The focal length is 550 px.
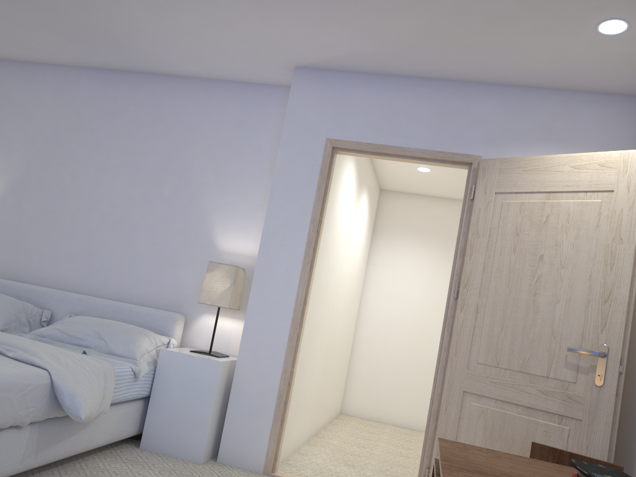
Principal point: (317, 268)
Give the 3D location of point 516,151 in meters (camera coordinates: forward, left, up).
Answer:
(3.18, -1.15, 0.67)

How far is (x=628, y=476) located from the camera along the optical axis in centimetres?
142

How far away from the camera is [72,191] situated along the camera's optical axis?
406 cm

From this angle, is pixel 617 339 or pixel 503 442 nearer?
pixel 617 339

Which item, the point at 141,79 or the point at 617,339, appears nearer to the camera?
the point at 617,339

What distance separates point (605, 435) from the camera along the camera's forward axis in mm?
2478

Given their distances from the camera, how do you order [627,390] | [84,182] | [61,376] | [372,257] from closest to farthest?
[61,376] → [627,390] → [84,182] → [372,257]

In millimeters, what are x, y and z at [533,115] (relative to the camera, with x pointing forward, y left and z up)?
(3184, -1249, 885)

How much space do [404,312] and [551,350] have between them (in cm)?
324

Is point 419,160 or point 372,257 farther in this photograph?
point 372,257

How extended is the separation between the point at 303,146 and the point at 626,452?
2.41 meters

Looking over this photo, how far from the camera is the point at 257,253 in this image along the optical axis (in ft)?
12.2

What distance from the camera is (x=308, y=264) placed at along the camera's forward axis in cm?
333

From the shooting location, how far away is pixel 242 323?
3679 mm

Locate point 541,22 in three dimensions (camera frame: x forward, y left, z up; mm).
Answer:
(2576, -1049, 1152)

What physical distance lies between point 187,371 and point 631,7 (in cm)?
289

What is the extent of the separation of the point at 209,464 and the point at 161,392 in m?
0.51

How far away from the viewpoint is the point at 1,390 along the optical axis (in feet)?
6.97

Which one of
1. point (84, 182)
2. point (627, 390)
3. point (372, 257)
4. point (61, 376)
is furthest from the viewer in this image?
point (372, 257)

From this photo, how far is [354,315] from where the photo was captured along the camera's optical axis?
5.80 metres

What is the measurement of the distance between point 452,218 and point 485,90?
279 centimetres

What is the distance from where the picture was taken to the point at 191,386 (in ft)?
10.7

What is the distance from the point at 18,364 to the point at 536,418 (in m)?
2.41
